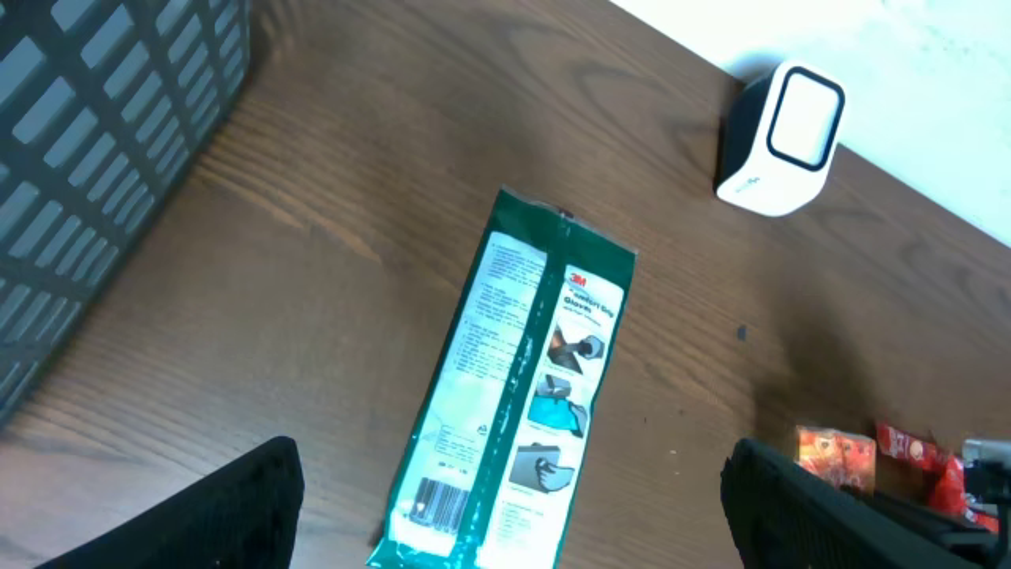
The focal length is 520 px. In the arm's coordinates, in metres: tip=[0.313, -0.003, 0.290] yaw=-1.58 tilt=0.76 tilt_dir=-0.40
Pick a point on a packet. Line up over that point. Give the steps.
Packet: at (482, 495)
Going straight down, the gripper lands at: (364, 421)
Error right in the picture ≈ 0.085 m
Error up in the picture ≈ -0.050 m
Picture right, in the arm's axes = (cos(yaw), sin(yaw)) = (cos(-1.58), sin(-1.58)) = (-0.009, -1.000)
Picture up, in the arm's axes = (-sin(yaw), cos(yaw)) = (1.000, -0.009)
Move = error right × picture right + error up × picture up = 0.085 × (-0.009, -1.000) + (-0.050) × (1.000, -0.009) = (-0.051, -0.085) m
Target = tip + move = (0.313, -0.003) + (-0.051, -0.085) = (0.262, -0.088) m
Distance to move = √((-0.051)² + (-0.085)²) = 0.099 m
Lined up before moving (within 0.02 m)? 0.099 ≥ 0.02, so no
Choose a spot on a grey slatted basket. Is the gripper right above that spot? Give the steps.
Grey slatted basket: at (124, 70)
Going straight down, the gripper lands at: (364, 421)
Error right in the picture ≈ -0.121 m
Error up in the picture ≈ 0.144 m
Picture right, in the arm's axes = (cos(yaw), sin(yaw)) = (cos(-1.58), sin(-1.58)) = (-0.009, -1.000)
Picture up, in the arm's axes = (-sin(yaw), cos(yaw)) = (1.000, -0.009)
Move = error right × picture right + error up × picture up = -0.121 × (-0.009, -1.000) + 0.144 × (1.000, -0.009) = (0.145, 0.120) m
Target = tip + move = (0.313, -0.003) + (0.145, 0.120) = (0.458, 0.117) m
Distance to move = √(0.145² + 0.120²) = 0.188 m
Lined up (within 0.02 m)? 0.188 ≥ 0.02, so no
